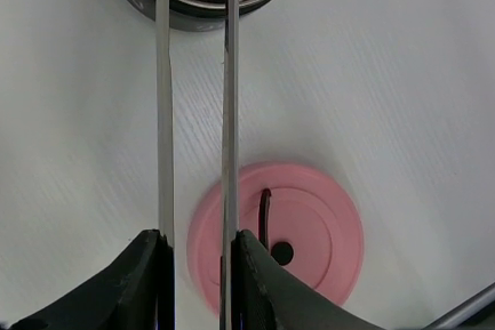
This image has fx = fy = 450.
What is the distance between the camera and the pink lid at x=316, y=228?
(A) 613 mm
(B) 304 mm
B
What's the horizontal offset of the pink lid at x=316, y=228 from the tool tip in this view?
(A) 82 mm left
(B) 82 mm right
B
